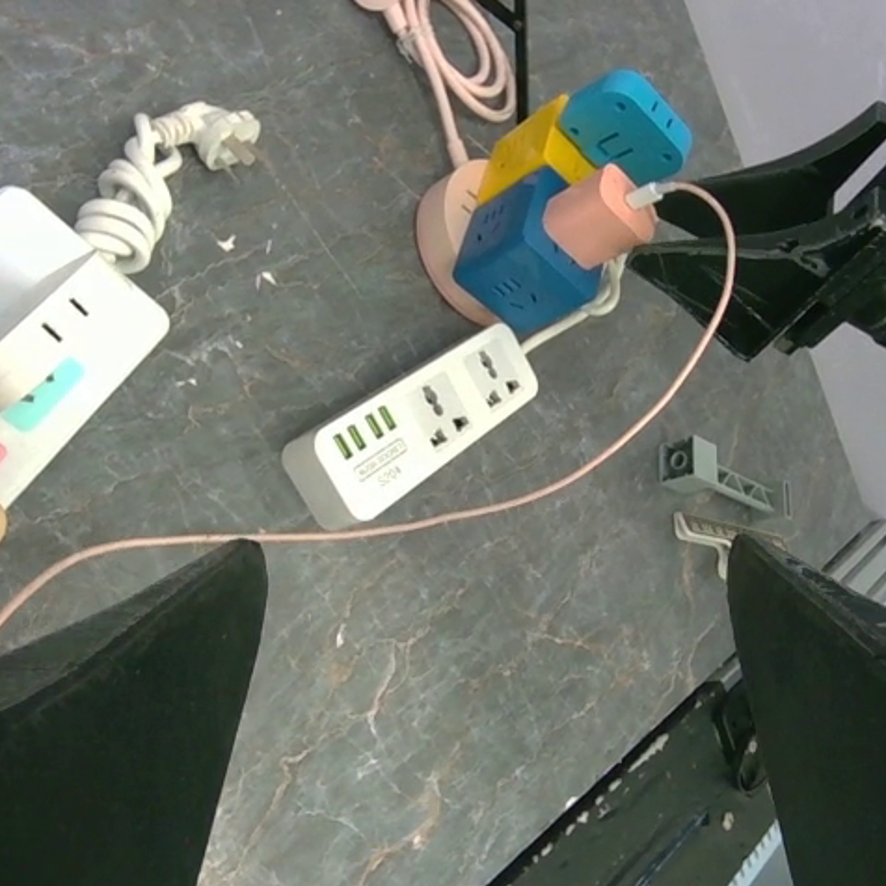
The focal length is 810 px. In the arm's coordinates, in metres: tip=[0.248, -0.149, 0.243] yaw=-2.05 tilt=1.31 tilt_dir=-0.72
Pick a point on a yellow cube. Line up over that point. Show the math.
Yellow cube: at (536, 147)
Where the gripper would land: (108, 649)
Gap right in the image: about 0.163 m
Gap up in the image: about 0.276 m
Image right, in the arm's axes = (cos(yaw), sin(yaw)) = (cos(-2.05), sin(-2.05)) = (-0.461, -0.887)
Image up, in the arm's axes = (-sin(yaw), cos(yaw)) = (0.887, -0.461)
Move = gap right * image right + gap up * image up = 0.163 * (-0.461, -0.887) + 0.276 * (0.887, -0.461) = (0.170, -0.272) m
Target = tip + move = (0.248, -0.149) + (0.170, -0.272) = (0.418, -0.421) m
Distance to move = sqrt(0.170^2 + (-0.272)^2) = 0.321 m
Lined up to begin with (within 0.02 m)? 0.321 >= 0.02, so no
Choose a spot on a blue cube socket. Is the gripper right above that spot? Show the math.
Blue cube socket: at (624, 125)
Where the gripper would land: (108, 649)
Gap right in the image: about 0.184 m
Gap up in the image: about 0.273 m
Image right, in the arm's axes = (cos(yaw), sin(yaw)) = (cos(-2.05), sin(-2.05)) = (-0.461, -0.887)
Image up, in the arm's axes = (-sin(yaw), cos(yaw)) = (0.887, -0.461)
Move = gap right * image right + gap up * image up = 0.184 * (-0.461, -0.887) + 0.273 * (0.887, -0.461) = (0.157, -0.289) m
Target = tip + move = (0.248, -0.149) + (0.157, -0.289) = (0.405, -0.438) m
Distance to move = sqrt(0.157^2 + (-0.289)^2) = 0.329 m
Lined up (within 0.02 m)? 0.329 >= 0.02, so no
